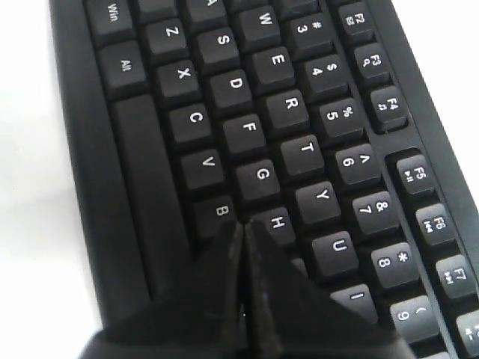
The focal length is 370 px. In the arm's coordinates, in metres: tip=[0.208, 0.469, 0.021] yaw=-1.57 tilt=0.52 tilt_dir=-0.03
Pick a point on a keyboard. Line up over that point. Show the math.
Keyboard: at (247, 127)
Spot straight below the gripper: (242, 264)
Error right in the image ~ 0.001 m
Error up in the image ~ 0.050 m
Image right, in the arm's axes = (cos(yaw), sin(yaw)) = (cos(-1.57), sin(-1.57)) = (0.001, -1.000)
Image up, in the arm's axes = (-sin(yaw), cos(yaw)) = (1.000, 0.001)
Move = error right * image right + error up * image up = 0.001 * (0.001, -1.000) + 0.050 * (1.000, 0.001) = (0.050, -0.001) m
Goal = tip + move = (0.208, 0.469) + (0.050, -0.001) = (0.258, 0.468) m
Length of the move = sqrt(0.050**2 + (-0.001)**2) = 0.050 m
Lined up before moving (within 0.02 m)? 0.050 >= 0.02, so no
